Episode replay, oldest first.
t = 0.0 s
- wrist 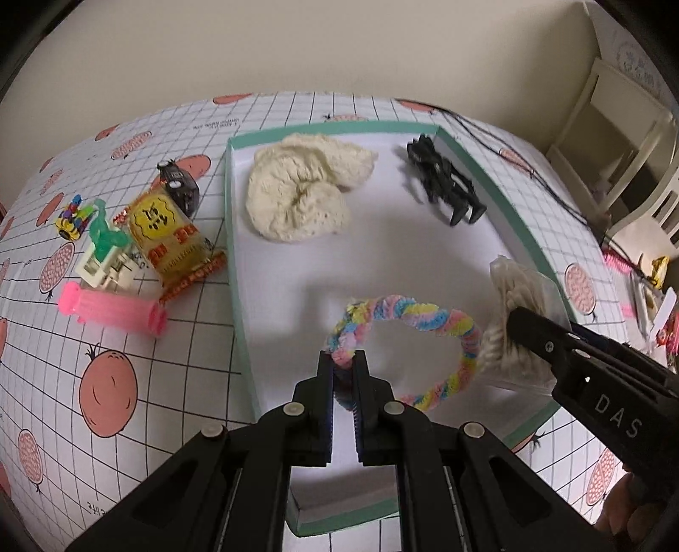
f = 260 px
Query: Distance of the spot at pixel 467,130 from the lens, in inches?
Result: 11.7 inches.
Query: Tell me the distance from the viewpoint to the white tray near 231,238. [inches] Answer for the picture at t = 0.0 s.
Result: 5.8 inches.
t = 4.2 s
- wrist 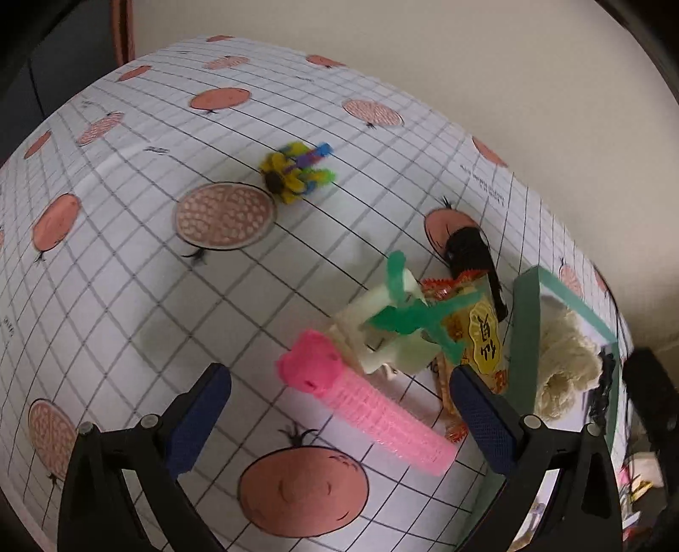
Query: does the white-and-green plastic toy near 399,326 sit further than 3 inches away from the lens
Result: Yes.
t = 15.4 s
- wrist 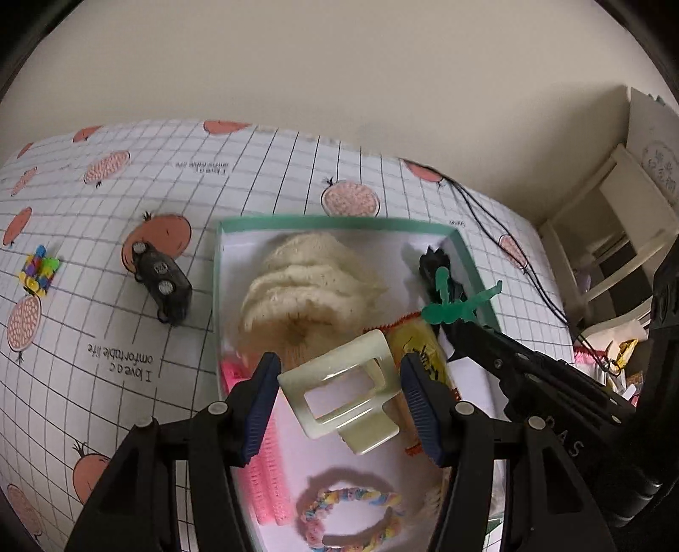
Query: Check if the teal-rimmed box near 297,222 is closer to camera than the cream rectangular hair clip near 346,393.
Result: No.
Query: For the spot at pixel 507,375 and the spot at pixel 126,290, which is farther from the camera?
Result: The spot at pixel 126,290.
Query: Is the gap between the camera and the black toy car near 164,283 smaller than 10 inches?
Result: Yes.
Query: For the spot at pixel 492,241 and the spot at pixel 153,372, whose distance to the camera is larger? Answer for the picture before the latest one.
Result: The spot at pixel 492,241.
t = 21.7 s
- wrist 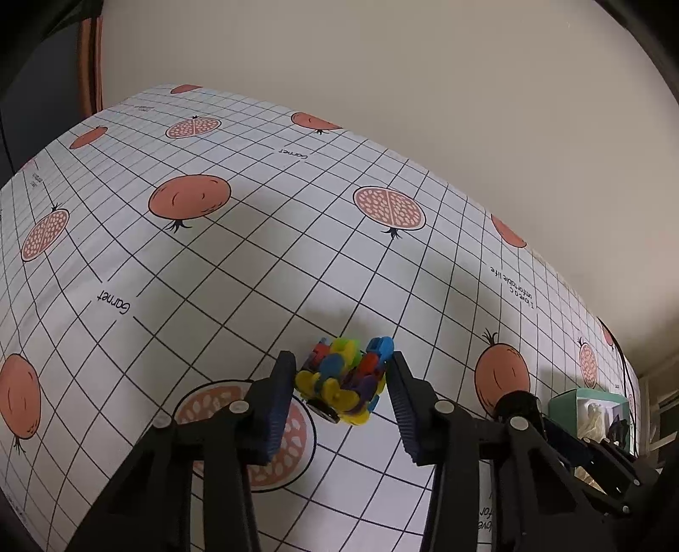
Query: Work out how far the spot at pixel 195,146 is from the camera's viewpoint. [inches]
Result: 8.4 inches.
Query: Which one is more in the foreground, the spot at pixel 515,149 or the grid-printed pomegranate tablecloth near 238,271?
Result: The grid-printed pomegranate tablecloth near 238,271.
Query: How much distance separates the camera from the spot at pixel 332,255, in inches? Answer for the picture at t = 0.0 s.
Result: 6.9 inches.
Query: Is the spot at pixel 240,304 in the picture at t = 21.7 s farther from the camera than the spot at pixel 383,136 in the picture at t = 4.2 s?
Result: No.
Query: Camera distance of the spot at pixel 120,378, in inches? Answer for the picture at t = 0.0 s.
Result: 4.9 inches.
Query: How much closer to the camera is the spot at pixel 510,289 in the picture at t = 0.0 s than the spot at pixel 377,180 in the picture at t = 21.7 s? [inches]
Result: 4.6 inches.
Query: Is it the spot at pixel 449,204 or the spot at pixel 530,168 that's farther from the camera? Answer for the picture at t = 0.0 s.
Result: The spot at pixel 530,168.
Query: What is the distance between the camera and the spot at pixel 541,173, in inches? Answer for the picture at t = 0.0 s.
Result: 11.3 inches.
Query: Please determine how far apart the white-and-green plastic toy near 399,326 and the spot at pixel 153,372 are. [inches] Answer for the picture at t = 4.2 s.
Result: 5.3 inches.
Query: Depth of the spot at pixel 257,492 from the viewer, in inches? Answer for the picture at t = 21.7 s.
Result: 3.6 inches.
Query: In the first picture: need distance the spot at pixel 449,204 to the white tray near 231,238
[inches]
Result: 6.7 inches.
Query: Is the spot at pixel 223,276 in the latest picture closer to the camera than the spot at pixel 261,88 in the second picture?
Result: Yes.
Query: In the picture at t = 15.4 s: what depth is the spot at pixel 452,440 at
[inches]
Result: 2.6 inches.
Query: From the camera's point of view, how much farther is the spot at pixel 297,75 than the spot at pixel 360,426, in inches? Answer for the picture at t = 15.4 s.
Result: 6.2 inches.
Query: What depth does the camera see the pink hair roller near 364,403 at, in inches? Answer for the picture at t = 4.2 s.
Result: 4.3 inches.
